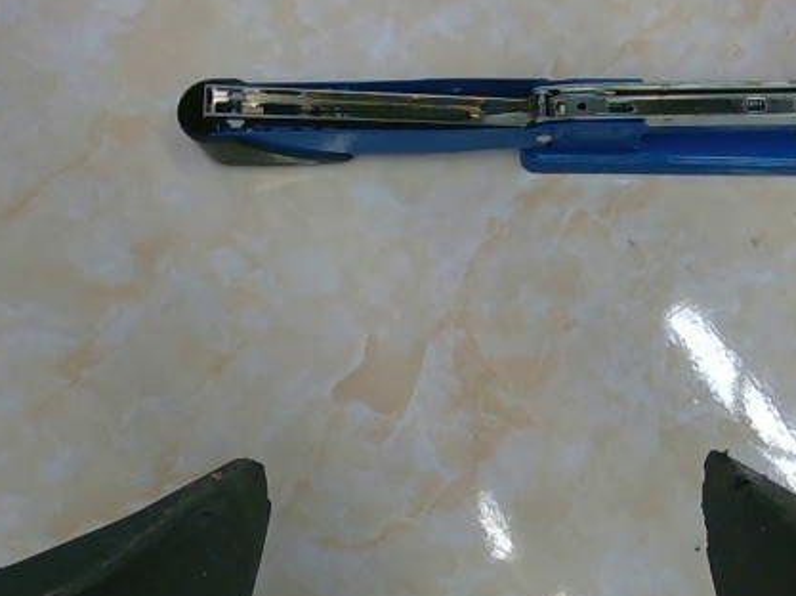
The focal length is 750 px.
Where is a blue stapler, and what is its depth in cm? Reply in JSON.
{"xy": [569, 127], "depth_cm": 29.8}
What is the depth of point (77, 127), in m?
0.315
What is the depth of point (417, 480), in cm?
29.8
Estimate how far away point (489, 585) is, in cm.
29.2
